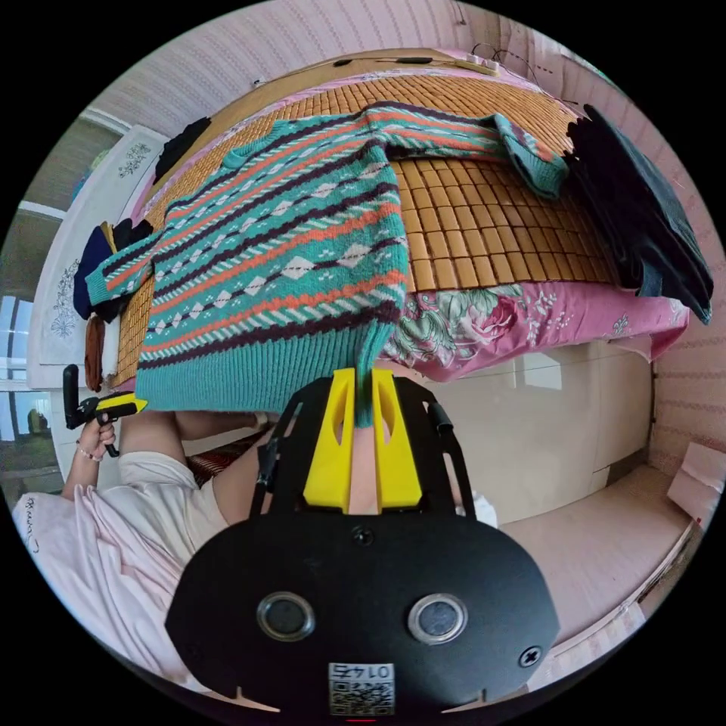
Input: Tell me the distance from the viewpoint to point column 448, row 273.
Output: 22.1 cm.
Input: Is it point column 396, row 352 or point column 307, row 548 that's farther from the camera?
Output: Point column 396, row 352.
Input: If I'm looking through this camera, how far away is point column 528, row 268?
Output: 19.8 cm.
